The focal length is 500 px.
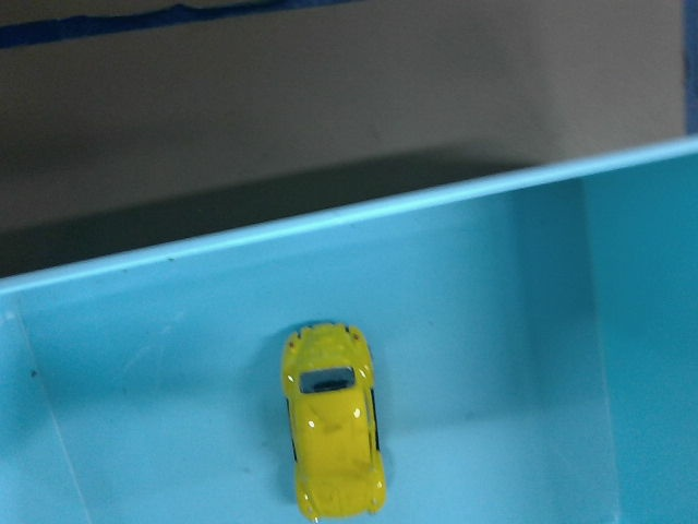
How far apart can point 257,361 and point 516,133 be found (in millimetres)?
183

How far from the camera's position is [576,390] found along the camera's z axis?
0.286 m

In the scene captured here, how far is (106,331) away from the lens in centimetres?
26.4

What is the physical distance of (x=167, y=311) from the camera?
10.42 inches

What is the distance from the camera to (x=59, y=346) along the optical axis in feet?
0.864

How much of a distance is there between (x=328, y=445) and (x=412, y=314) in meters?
0.080

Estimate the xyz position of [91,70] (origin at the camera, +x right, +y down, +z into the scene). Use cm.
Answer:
(-12.7, -9.3, 24.7)

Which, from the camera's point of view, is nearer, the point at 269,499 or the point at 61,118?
the point at 61,118

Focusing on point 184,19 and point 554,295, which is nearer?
point 184,19

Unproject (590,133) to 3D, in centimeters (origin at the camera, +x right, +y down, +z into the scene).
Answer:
(12.8, -6.8, 26.9)

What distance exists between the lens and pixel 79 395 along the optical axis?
268mm

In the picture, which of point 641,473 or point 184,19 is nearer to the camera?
point 184,19

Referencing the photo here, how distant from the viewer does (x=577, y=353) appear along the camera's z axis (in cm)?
28.3

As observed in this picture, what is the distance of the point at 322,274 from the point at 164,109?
115 millimetres

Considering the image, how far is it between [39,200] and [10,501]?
15.2 cm

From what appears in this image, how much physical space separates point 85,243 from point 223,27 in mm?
129

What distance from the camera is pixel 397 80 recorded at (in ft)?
0.846

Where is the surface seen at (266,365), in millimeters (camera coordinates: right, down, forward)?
(-45, 56, 272)

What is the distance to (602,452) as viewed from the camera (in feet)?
0.960

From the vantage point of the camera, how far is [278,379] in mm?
273

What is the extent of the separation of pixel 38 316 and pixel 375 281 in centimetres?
17.6
